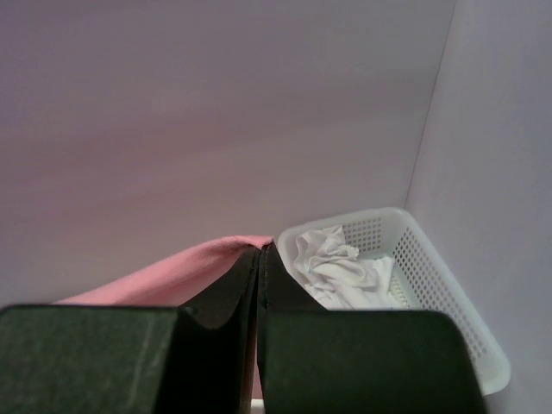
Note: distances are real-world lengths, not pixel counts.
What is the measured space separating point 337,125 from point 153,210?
32.7cm

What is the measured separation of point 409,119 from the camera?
52.9 cm

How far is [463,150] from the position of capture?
46.3cm

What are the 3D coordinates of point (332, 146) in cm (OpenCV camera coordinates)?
(8.9, -10.5, 53.8)

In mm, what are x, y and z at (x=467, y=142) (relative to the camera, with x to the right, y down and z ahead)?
(258, -94, 451)

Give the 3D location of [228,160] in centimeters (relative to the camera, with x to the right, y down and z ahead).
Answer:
(-7.3, -7.9, 52.1)

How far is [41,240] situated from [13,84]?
27.7 centimetres

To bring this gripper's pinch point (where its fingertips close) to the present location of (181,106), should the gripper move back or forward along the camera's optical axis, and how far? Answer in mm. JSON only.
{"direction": "forward", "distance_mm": 296}

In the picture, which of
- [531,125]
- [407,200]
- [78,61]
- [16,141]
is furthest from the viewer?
[407,200]

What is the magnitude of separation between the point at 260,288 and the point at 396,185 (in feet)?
1.931

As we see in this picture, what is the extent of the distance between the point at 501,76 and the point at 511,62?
1.9 cm

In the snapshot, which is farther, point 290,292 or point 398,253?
point 398,253

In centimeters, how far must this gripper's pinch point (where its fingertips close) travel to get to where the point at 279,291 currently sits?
6.0

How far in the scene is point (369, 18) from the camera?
1.345ft

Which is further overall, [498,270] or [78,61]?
[498,270]

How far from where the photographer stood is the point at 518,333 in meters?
0.425

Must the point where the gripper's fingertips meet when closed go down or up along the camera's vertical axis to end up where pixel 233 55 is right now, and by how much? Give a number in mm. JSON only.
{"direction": "up", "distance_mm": 209}

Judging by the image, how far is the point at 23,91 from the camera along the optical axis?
1.298 ft

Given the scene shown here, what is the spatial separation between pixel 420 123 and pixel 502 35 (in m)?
0.185

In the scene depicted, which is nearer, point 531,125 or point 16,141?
point 531,125

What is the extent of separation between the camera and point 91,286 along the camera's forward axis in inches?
26.46

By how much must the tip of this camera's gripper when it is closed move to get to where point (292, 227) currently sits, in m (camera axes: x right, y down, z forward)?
(0.038, 0.012, 0.503)

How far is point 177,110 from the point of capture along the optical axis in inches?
17.64

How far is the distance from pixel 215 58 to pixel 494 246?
430 mm

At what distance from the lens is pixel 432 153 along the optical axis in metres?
0.542

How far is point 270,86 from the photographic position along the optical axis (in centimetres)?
44.9

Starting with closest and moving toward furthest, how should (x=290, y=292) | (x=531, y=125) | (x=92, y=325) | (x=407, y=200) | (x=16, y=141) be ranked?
(x=92, y=325) < (x=290, y=292) < (x=531, y=125) < (x=16, y=141) < (x=407, y=200)
